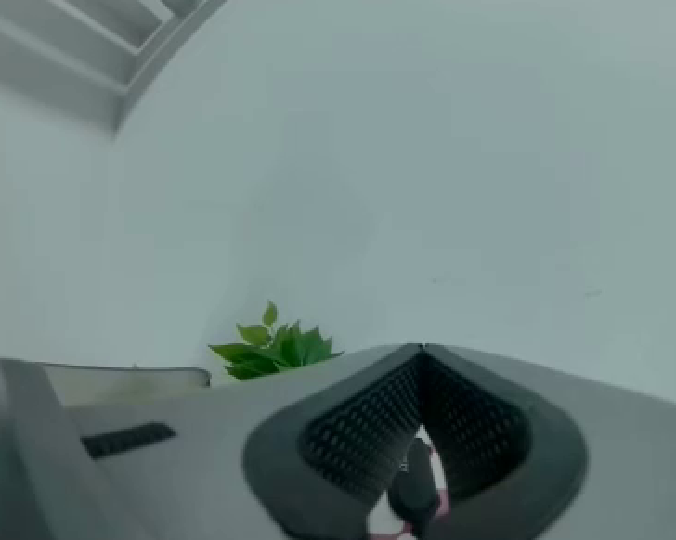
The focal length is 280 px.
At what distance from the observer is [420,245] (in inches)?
18.92

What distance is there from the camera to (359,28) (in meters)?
0.503

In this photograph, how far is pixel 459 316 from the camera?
463 mm

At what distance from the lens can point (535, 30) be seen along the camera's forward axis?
35.7 centimetres

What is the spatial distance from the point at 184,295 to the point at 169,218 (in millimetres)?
197

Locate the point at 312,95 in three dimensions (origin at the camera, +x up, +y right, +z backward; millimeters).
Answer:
(369, -72, -547)

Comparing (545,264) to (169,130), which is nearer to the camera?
(545,264)

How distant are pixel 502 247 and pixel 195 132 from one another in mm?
769

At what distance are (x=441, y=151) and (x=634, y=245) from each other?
418 millimetres

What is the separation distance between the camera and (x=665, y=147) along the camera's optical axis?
10.91 inches

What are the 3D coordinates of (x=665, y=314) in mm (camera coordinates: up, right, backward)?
(-131, 594, -314)

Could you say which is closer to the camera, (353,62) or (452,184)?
(452,184)

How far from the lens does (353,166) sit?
0.519 metres

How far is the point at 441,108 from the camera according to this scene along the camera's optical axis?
0.450 m

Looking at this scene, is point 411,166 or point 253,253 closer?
point 411,166

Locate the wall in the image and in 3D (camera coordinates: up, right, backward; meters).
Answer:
(441,106), at (0.310, 0.186, -0.450)

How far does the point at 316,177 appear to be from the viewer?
1.798 ft

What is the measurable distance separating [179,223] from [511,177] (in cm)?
75.6
